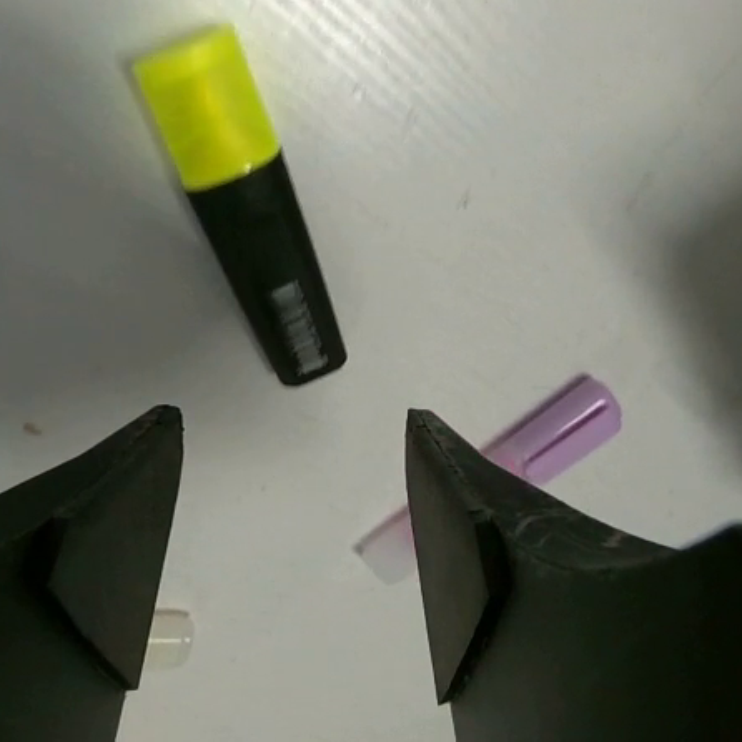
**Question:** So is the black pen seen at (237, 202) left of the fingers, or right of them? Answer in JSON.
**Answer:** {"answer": "left"}

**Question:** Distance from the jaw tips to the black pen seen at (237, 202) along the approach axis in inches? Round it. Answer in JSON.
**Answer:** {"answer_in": 2}

